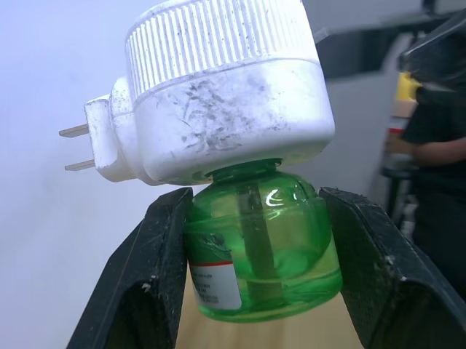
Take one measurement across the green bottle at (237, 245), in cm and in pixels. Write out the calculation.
Real size ~ 4.0 cm
Edges: (187, 257), (331, 225)
Size in pixels = sqrt((331 - 187)**2 + (257 - 225)**2) = 148 px
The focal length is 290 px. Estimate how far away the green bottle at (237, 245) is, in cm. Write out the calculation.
Depth = focal length * real size / size in pixels = 290 * 4.0 / 148 = 7.8 cm
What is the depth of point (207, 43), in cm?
6.7
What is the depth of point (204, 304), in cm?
7.7
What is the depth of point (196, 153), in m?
0.067
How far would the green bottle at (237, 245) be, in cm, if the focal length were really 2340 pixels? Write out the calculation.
Depth = focal length * real size / size in pixels = 2340 * 4.0 / 148 = 63.2 cm
